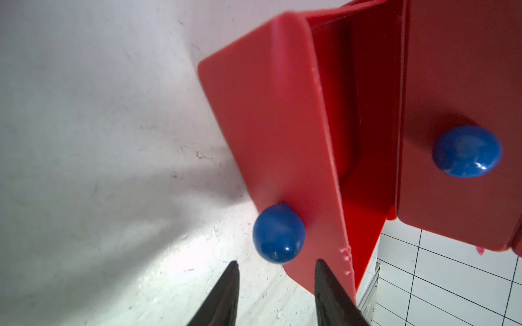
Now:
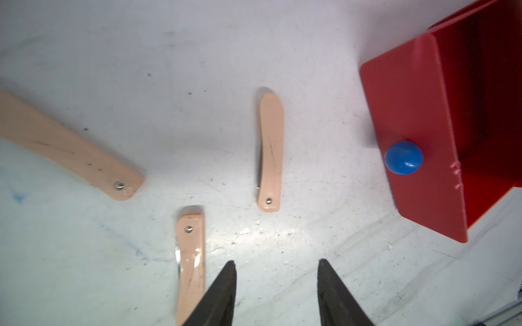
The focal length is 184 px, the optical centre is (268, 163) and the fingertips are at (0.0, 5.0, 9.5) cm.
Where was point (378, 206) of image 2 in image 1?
[260, 276]
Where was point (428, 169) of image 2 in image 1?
[311, 245]
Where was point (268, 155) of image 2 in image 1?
out of view
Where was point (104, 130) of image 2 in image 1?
out of view
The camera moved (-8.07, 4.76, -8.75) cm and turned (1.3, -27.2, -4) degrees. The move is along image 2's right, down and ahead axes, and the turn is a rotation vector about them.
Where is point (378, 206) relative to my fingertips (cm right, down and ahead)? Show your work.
Match in image 1: (260, 276)
Lens distortion: small
Corrected for the turn = (260, 276) rotated by (-1.3, 27.2, 4) degrees = (344, 295)
Parallax in y = 295 − 206 = 89 px
Pixels from centre = 295 − 163 = 132 px
Depth = (focal length × move down − pixels from centre × move ahead) / parallax = (184 × 4.76 − 132 × (-8.75)) / 89 = (875.84 − (-1155)) / 89 = 2030.84 / 89 = 22.8 cm
Right of the camera ≈ 13.7 cm
Down from the camera ≈ 5.0 cm
Offset = (right, down, depth) − fingertips = (13.7, 5.0, 22.8) − (0.0, 5.0, 9.5) = (13.7, 0.0, 13.3) cm
Between the fingers? no
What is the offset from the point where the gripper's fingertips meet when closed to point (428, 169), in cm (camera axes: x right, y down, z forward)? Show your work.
Match in image 1: (311, 245)
Lens distortion: small
Corrected for the turn = (311, 245) rotated by (-1.3, 27.2, 4) degrees = (417, 280)
Parallax in y = 280 − 169 = 111 px
Pixels from centre = 280 − 163 = 117 px
Depth = (focal length × move down − pixels from centre × move ahead) / parallax = (184 × 4.76 − 117 × (-8.75)) / 111 = (875.84 − (-1023.75)) / 111 = 1899.59 / 111 = 17.1 cm
Right of the camera = (x − centre x) × depth / focal length = (428 − 268) × 17.1 / 184 = 14.9 cm
Down from the camera = (y − centre y) × depth / focal length = (169 − 163) × 17.1 / 184 = 0.6 cm
Offset = (right, down, depth) − fingertips = (14.9, 0.6, 17.1) − (0.0, 5.0, 9.5) = (14.9, -4.4, 7.6) cm
Between the fingers? no
